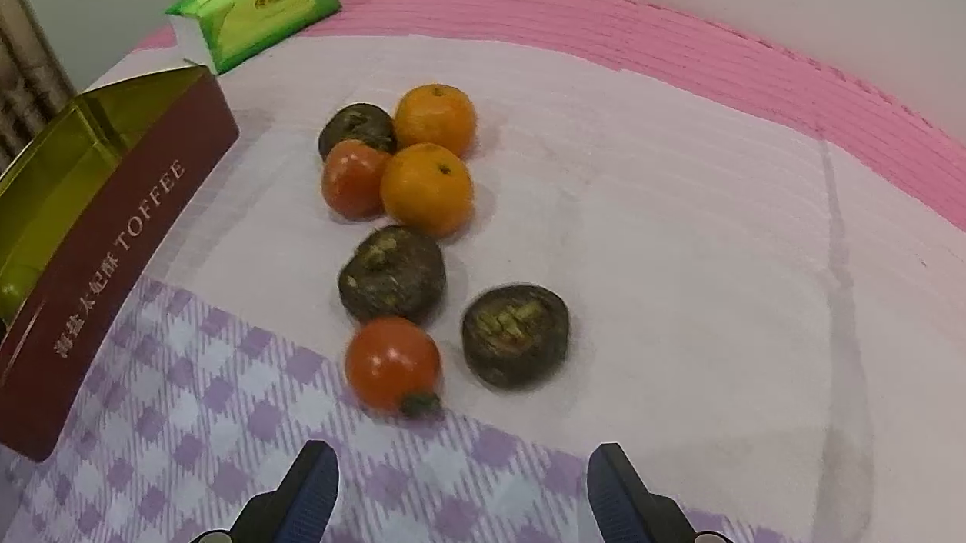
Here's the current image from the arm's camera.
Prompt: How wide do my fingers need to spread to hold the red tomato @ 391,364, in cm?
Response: About 3.0 cm

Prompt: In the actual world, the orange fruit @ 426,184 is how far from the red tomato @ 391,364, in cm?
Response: About 7.3 cm

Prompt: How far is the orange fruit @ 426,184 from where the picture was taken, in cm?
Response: About 17.4 cm

